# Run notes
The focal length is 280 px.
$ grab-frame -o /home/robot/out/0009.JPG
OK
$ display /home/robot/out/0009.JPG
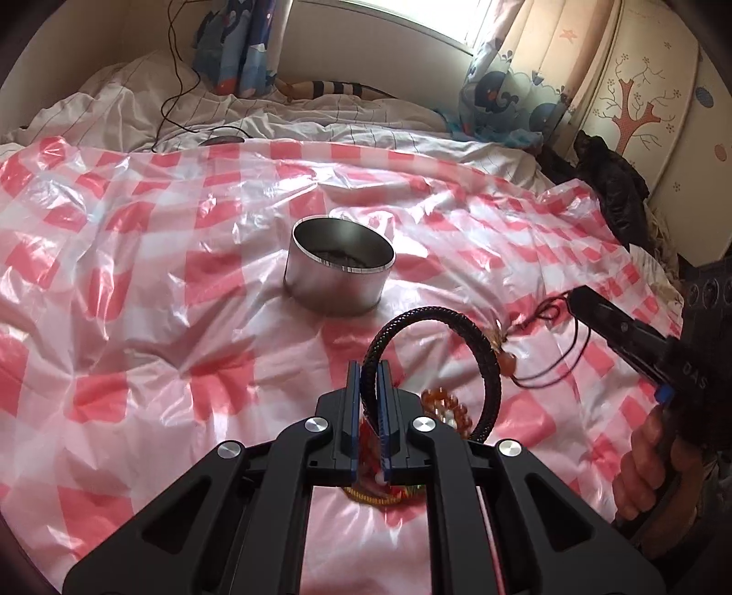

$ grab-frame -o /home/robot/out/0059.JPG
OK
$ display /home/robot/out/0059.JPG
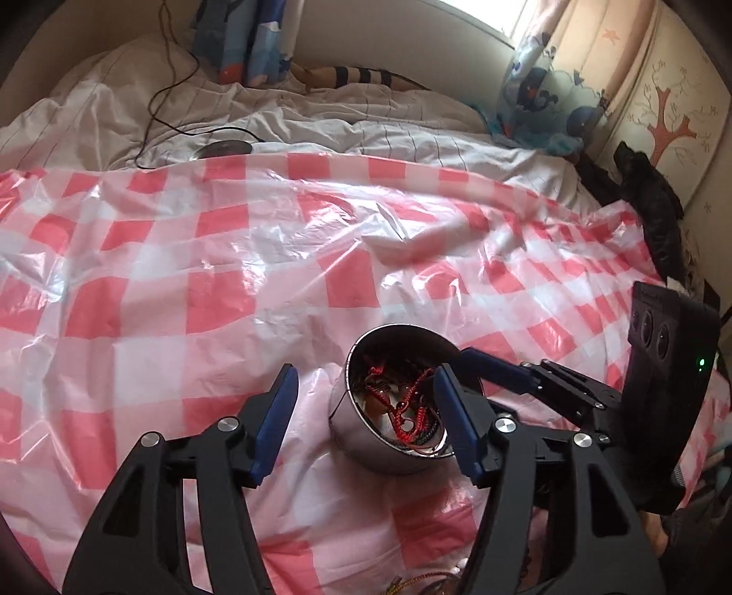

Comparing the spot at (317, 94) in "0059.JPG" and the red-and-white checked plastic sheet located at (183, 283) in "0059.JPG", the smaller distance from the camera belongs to the red-and-white checked plastic sheet located at (183, 283) in "0059.JPG".
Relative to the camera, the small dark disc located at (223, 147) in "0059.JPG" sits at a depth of 34.9 cm.
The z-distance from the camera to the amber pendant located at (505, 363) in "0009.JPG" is 24.6 cm.
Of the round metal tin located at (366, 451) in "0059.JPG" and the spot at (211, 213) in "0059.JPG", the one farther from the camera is the spot at (211, 213) in "0059.JPG".
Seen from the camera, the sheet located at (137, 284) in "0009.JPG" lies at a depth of 18.4 cm.
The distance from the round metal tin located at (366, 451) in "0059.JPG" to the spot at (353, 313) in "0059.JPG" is 11.3 cm.
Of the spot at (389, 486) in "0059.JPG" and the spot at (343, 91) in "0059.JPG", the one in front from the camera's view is the spot at (389, 486) in "0059.JPG".
